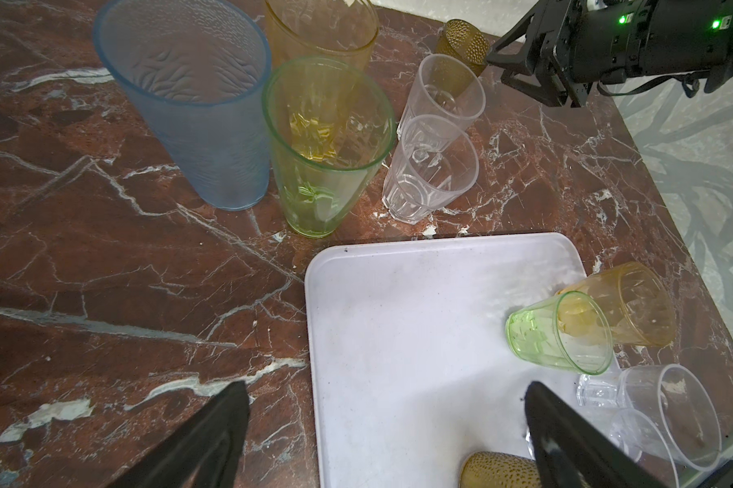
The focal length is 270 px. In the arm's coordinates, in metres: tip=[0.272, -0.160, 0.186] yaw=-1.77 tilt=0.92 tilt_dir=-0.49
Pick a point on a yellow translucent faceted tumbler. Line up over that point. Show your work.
Yellow translucent faceted tumbler: pixel (327, 109)
Going straight down, the gripper lands at: (321, 378)
Gap right in the image ~ -0.025 m (as if seen from straight overhead; perspective puts the point's pixel right of the landing spot)
Gap up in the image ~ 0.182 m
Image right, in the arm's axes = (cos(yaw), sin(yaw)) = (cos(-1.77), sin(-1.77)) = (-0.198, -0.980)
Image up, in the arm's axes = (-sin(yaw), cos(yaw)) = (0.980, -0.198)
Move = gap right * image right + gap up * image up = -0.025 * (-0.198, -0.980) + 0.182 * (0.980, -0.198) = (0.183, -0.012) m
Target = tip + move = (0.272, -0.160) + (0.183, -0.012) = (0.455, -0.172) m
Distance to move = sqrt(0.183**2 + (-0.012)**2) = 0.183 m
Lined up before moving (within 0.02 m)? 0.183 >= 0.02, so no
